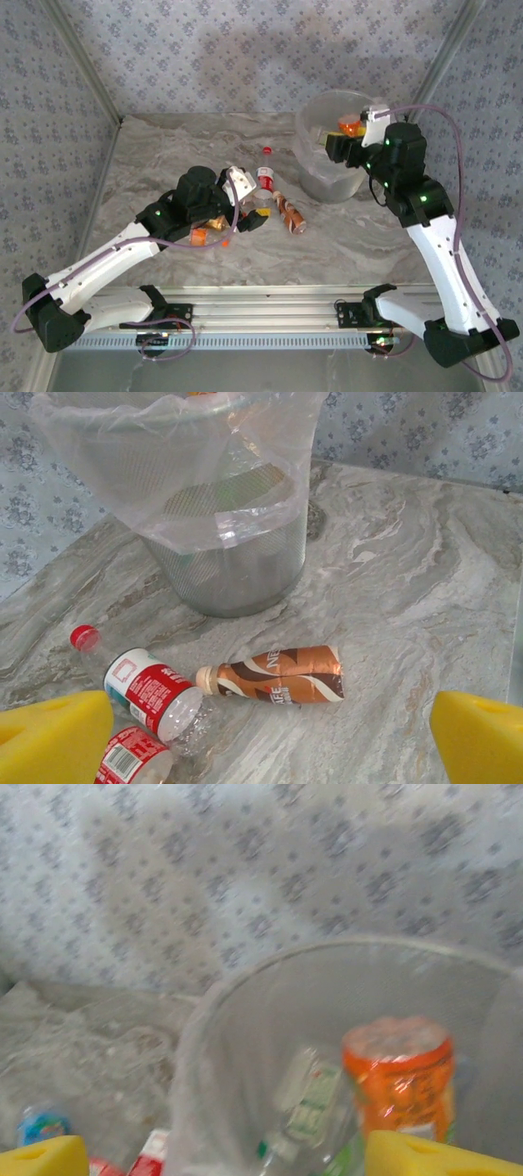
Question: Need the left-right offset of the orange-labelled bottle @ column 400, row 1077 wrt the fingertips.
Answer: 9.8 cm to the right

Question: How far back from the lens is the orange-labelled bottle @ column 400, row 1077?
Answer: 20.2 cm

